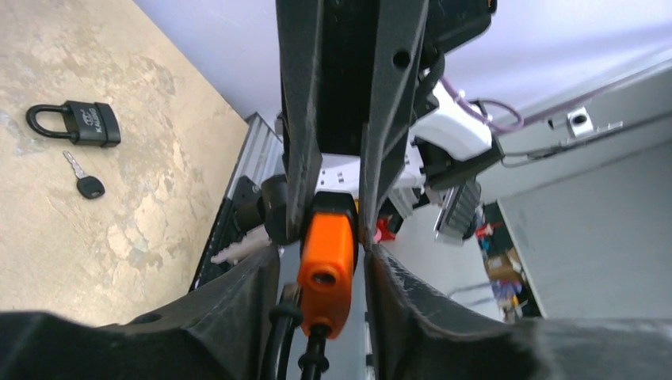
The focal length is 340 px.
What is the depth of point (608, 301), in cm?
235.1
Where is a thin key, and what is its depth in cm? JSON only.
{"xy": [89, 185], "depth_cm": 40.4}
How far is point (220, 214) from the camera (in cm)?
58.3
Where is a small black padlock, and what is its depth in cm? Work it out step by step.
Pixel: (92, 126)
Edges: (72, 142), (74, 101)
Apparent span = sqrt((74 - 72)**2 + (142 - 101)**2) = 41 px
True span ~ 5.1 cm
Depth = focal length * true span / apparent span = 340 * 5.1 / 41 = 42.3 cm
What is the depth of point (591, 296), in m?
2.410
